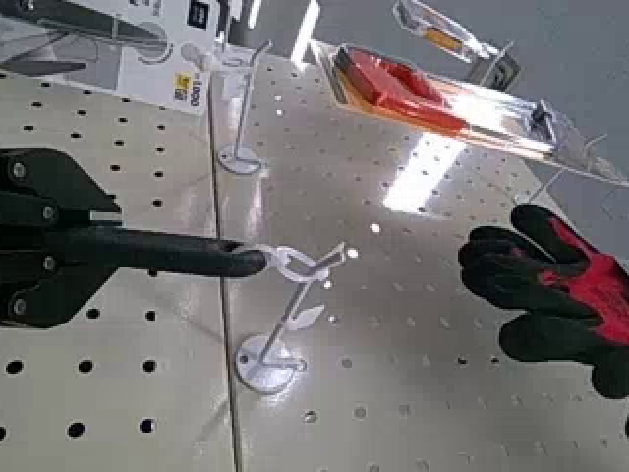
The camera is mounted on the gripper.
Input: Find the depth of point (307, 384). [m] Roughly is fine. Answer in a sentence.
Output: Point (307, 384) has a depth from the camera of 0.23 metres.
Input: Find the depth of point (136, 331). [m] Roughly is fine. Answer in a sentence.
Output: Point (136, 331) has a depth from the camera of 0.21 metres.
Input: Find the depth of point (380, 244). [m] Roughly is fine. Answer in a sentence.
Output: Point (380, 244) has a depth from the camera of 0.34 metres.
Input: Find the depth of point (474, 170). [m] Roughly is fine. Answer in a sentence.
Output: Point (474, 170) has a depth from the camera of 0.49 metres.
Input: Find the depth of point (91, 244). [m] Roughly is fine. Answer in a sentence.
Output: Point (91, 244) has a depth from the camera of 0.11 metres.
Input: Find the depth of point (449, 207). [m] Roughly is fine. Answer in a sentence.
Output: Point (449, 207) has a depth from the camera of 0.41 metres.
